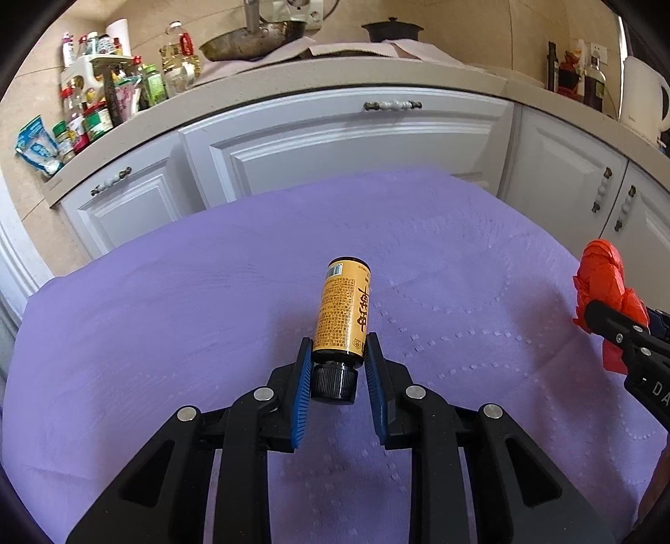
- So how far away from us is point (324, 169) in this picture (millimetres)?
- 465 millimetres
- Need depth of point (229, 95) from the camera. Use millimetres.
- 338 millimetres
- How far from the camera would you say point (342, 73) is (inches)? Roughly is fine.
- 14 inches
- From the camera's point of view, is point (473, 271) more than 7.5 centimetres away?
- Yes
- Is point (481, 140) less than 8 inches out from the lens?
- No
